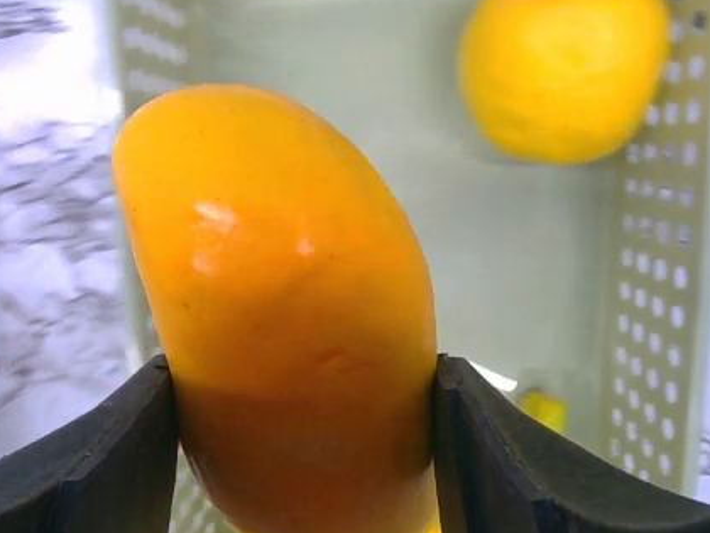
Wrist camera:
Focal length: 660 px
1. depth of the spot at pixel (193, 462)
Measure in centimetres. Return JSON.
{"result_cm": 13.4}
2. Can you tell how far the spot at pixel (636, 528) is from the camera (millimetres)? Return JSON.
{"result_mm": 43}
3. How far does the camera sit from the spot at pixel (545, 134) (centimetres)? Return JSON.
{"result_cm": 24.2}
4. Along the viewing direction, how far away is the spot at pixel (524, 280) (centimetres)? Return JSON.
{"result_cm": 31.4}
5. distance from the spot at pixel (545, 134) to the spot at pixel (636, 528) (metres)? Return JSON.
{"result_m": 0.215}
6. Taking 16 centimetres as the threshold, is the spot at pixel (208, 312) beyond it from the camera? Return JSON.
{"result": false}
